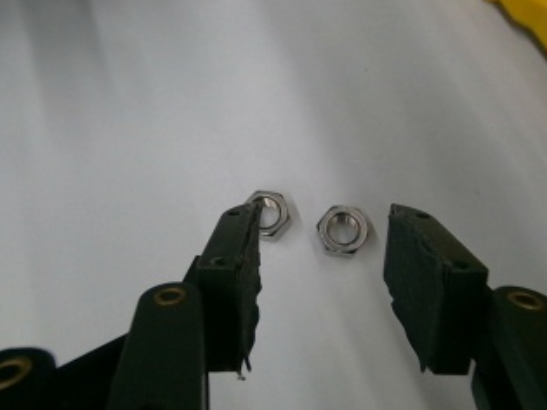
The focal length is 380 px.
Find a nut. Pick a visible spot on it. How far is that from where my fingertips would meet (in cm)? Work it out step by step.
Where the fingertips would meet: at (315, 227), depth ≈ 11.2 cm
Nut: at (341, 214), depth ≈ 17.5 cm
Forward = object depth - fingertip depth = 17.5 - 11.2 = 6.3 cm
Right of the fingertips ≈ 1.7 cm
Down from the fingertips ≈ -0.2 cm
Straight-line distance = √(forward² + right² + down²) = √(6.3² + 1.7² + (-0.2)²) = 6.5 cm
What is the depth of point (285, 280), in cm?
17.2
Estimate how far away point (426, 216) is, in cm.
9.4
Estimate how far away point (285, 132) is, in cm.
19.6
